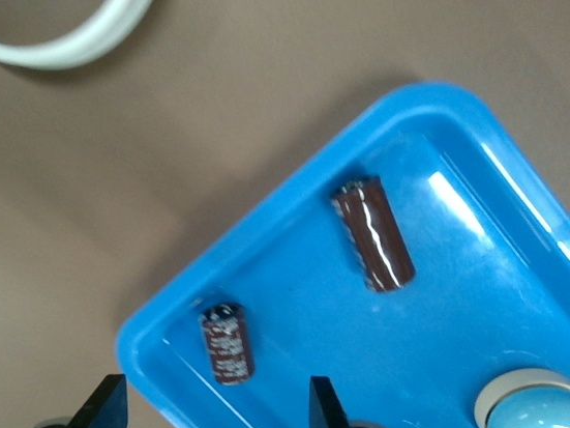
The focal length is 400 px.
I want the one farther from the camera, the electrolytic capacitor at <361, 202> or the tray. -> The tray
Looking at this picture, how long is the electrolytic capacitor at <361, 202>? Round it. -> Around 6 cm
The electrolytic capacitor at <361, 202> from the tray at <410, 354>, distance? Round it. -> Around 12 cm
Could a parallel gripper set to 4 cm close around the electrolytic capacitor at <361, 202>? Reply YES or NO. -> YES
